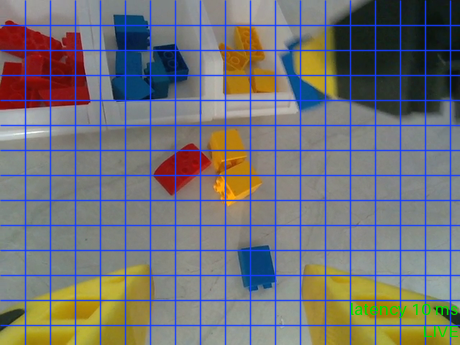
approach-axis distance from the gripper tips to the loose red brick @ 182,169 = 8.4 inches
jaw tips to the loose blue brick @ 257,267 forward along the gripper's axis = 6.0 inches
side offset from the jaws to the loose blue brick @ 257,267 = 1.3 inches right
